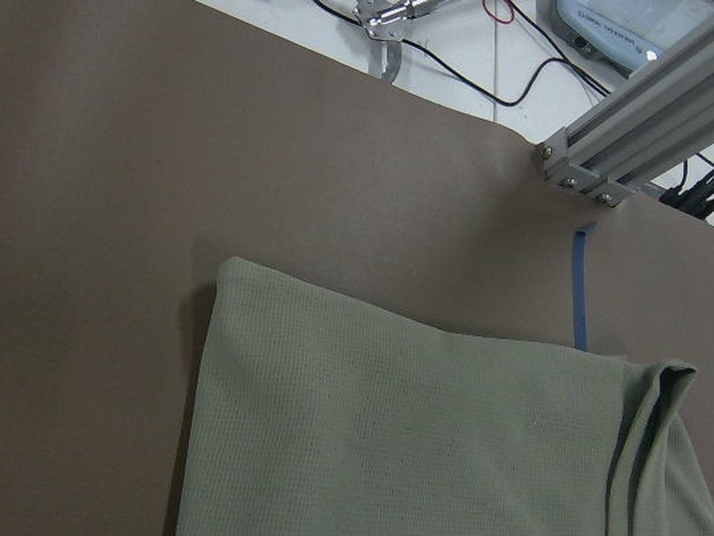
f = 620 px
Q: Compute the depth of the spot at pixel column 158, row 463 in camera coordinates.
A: approximately 0.262 m
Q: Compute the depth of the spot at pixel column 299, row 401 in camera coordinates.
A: approximately 0.297 m
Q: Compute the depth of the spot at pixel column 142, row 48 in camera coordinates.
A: approximately 0.339 m
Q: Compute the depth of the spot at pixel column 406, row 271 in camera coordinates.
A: approximately 0.361 m
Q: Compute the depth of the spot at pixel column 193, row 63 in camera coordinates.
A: approximately 0.350 m
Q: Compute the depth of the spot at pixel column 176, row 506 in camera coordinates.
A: approximately 0.259 m
